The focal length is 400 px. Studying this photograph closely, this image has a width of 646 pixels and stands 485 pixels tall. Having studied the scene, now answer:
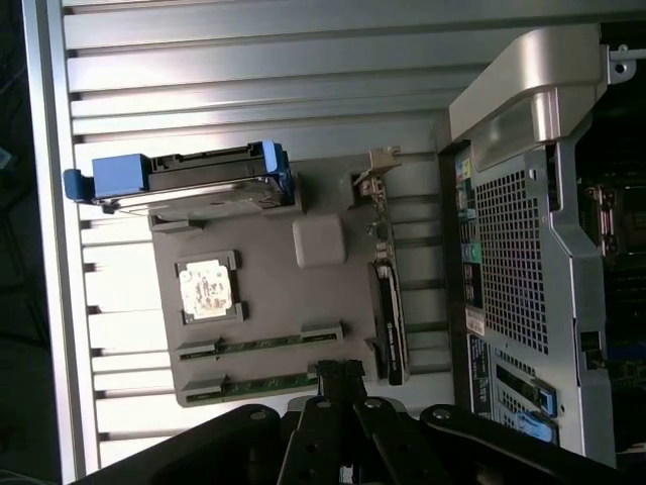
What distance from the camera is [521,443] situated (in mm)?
86

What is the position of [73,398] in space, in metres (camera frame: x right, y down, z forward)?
(-0.233, 0.142, 0.369)

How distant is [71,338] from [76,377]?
0.036 m

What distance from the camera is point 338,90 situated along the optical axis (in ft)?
1.211

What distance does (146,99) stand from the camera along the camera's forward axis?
367 mm

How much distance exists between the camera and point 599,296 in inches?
7.97

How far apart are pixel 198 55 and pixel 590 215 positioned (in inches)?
15.21

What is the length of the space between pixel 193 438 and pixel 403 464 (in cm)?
4.5

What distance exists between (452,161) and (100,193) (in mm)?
277

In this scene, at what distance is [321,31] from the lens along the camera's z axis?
14.48 inches

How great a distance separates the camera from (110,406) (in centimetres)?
36.9

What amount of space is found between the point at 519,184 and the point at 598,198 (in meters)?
0.156

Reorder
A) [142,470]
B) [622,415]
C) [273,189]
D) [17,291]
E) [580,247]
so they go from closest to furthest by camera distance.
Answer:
[142,470] → [580,247] → [273,189] → [622,415] → [17,291]

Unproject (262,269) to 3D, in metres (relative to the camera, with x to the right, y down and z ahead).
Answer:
(-0.053, 0.020, 0.360)

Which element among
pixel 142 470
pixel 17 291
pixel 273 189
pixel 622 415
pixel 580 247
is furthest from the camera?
pixel 17 291

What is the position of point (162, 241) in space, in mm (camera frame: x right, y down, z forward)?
(-146, -5, 362)

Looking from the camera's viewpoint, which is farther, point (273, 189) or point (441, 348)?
point (441, 348)

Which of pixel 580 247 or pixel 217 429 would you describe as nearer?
pixel 217 429

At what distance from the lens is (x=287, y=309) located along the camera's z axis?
360mm

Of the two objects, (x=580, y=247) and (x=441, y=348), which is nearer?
(x=580, y=247)

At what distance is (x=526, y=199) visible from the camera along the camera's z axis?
0.782 ft

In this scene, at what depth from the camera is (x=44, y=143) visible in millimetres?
365

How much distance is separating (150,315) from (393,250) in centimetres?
23.4
